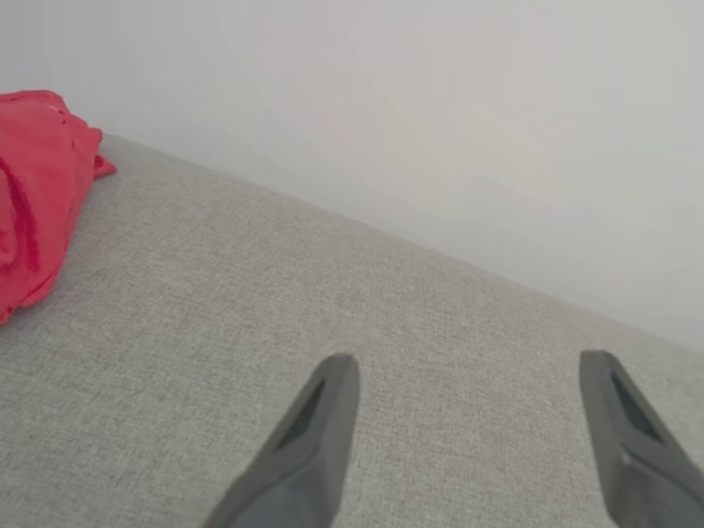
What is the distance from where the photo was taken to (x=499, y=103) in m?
0.533

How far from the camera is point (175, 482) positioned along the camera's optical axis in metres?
0.227

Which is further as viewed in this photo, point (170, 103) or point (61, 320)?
point (170, 103)

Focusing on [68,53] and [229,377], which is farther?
[68,53]

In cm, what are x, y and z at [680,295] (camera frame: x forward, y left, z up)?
(61.5, -39.7, -3.8)

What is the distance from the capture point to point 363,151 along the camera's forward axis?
0.582 metres

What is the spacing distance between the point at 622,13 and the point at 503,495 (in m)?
0.444

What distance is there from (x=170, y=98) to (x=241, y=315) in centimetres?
35.2

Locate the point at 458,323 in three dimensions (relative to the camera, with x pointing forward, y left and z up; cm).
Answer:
(34.6, -6.6, -3.7)

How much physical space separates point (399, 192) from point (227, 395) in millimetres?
378

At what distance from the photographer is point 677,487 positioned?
0.063 meters

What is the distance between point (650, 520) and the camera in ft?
0.206

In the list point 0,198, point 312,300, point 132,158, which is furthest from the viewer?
point 132,158

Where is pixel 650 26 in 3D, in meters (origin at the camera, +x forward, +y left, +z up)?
(0.473, -0.272, 0.223)

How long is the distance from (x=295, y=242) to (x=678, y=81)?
40.1cm

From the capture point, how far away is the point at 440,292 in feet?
1.228

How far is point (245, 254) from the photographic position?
1.184 feet

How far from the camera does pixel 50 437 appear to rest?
234mm

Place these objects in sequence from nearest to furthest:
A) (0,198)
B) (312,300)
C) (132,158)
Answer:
(0,198), (312,300), (132,158)

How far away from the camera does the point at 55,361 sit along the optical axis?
26.4 centimetres

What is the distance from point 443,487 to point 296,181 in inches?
16.73

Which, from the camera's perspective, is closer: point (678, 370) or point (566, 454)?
point (566, 454)

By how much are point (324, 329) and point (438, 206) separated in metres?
0.323
